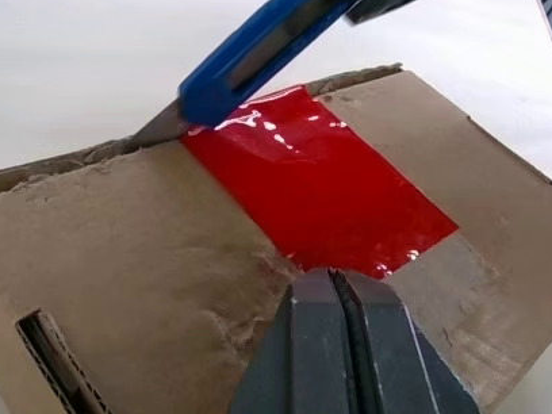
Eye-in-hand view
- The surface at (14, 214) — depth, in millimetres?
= 105
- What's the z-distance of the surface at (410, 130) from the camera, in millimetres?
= 162
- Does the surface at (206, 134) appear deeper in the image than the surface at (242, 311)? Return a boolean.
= true
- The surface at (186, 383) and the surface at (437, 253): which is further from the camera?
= surface at (437, 253)
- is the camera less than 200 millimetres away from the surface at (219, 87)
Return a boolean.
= true
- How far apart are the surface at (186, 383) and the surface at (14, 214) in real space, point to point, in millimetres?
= 49
